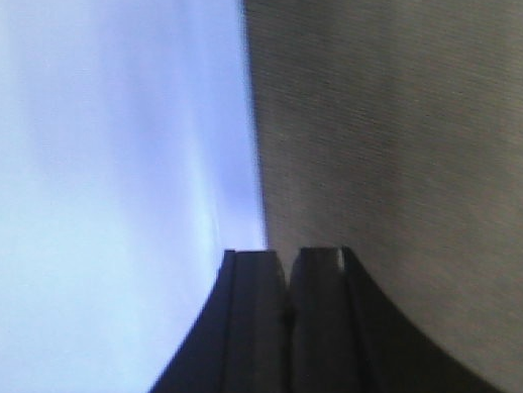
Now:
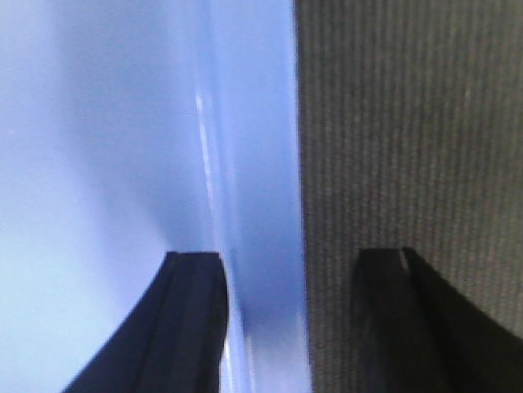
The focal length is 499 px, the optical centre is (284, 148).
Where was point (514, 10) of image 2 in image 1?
[400, 6]
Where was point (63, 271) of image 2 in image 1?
[98, 195]
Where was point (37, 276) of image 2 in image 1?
[81, 199]
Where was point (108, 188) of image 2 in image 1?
[132, 132]
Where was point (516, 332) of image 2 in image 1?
[431, 246]
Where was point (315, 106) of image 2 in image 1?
[274, 75]
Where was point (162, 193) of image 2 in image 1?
[168, 135]
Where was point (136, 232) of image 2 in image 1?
[151, 165]
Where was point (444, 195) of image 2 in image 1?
[367, 137]
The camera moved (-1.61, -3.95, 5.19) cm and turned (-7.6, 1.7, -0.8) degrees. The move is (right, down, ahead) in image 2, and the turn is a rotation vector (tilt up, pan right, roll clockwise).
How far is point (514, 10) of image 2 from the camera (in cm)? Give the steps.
Same point in image 1: (400, 6)
Lens distortion: small
With the camera's turn undone = (400, 6) rotated by (7.6, -1.7, 0.8) degrees = (392, -66)
Parallax in x = 392 - 514 = -122 px
Pixels from centre = 392 - 284 = 108 px
Depth = (focal length × move right - pixels from centre × move ahead) / parallax = (499 × (-1.61) - 108 × 5.19) / (-122) = (-803.39 - 560.52) / (-122) = -1363.91 / (-122) = 11.2 cm
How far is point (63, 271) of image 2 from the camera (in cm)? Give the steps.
Same point in image 1: (98, 195)
Lens distortion: small
With the camera's turn undone = (98, 195) rotated by (7.6, -1.7, 0.8) degrees = (81, 126)
Parallax in y = 126 - 271 = -145 px
Pixels from centre = 126 - 148 = -22 px
Depth = (focal length × move down - pixels from centre × move ahead) / parallax = (499 × (-3.95) - (-22) × 5.19) / (-145) = (-1971.05 - (-114.18)) / (-145) = -1856.87 / (-145) = 12.8 cm
